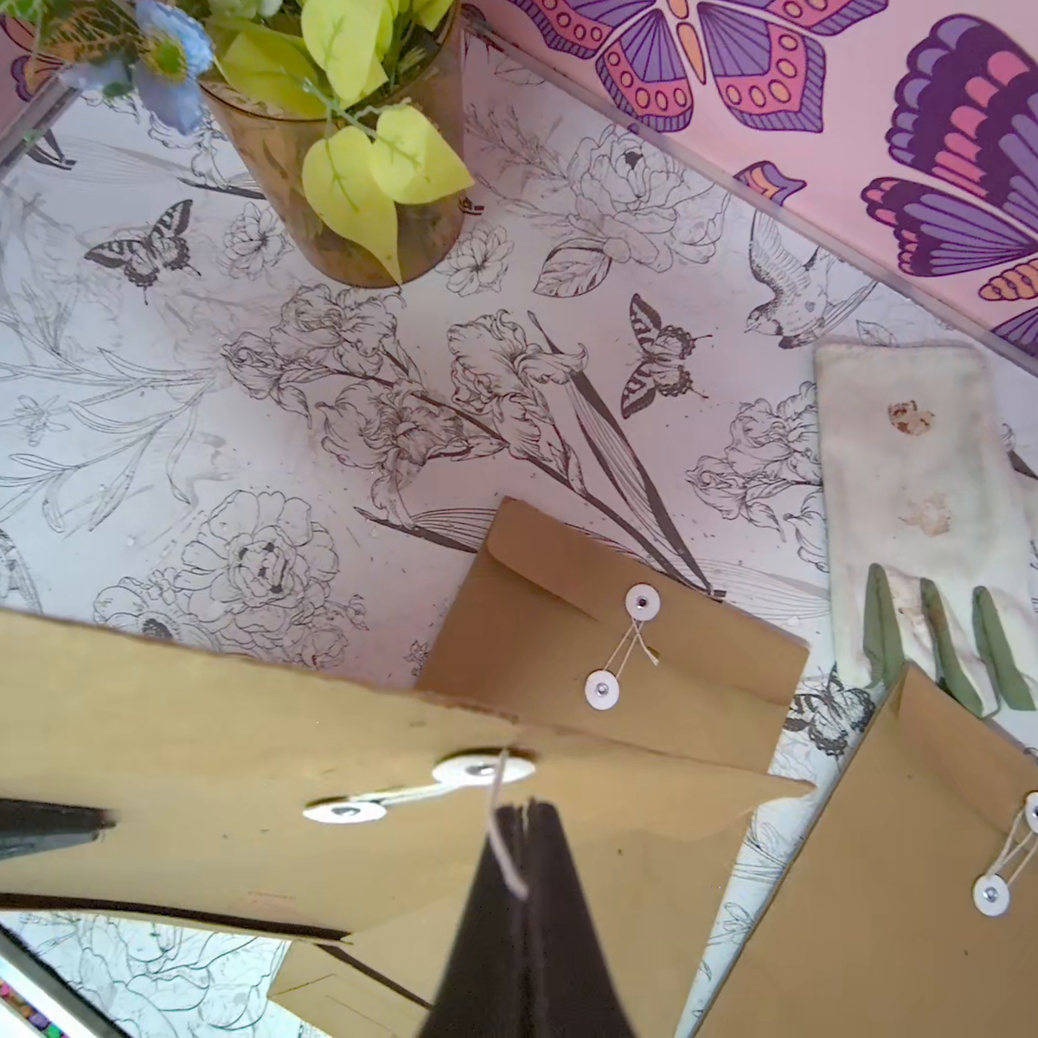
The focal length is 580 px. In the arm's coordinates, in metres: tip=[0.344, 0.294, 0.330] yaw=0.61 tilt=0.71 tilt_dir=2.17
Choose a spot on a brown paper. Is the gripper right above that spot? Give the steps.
Brown paper: pixel (874, 953)
Where the gripper would land: (522, 707)
Offset right in the picture ~ 0.231 m
Offset up in the picture ~ -0.141 m
Picture right, in the arm's axes = (cos(yaw), sin(yaw)) = (cos(0.61), sin(0.61)) = (0.820, 0.573)
Picture up, in the arm's axes = (-sin(yaw), cos(yaw)) = (-0.573, 0.820)
Move = offset right * picture right + offset up * picture up = 0.231 * (0.820, 0.573) + (-0.141) * (-0.573, 0.820) = (0.270, 0.017) m
New position = tip + move = (0.344, 0.294) + (0.270, 0.017) = (0.614, 0.311) m
Length of the move = sqrt(0.270**2 + 0.017**2) = 0.271 m
Lined up (within 0.02 m)? 0.271 >= 0.02, so no
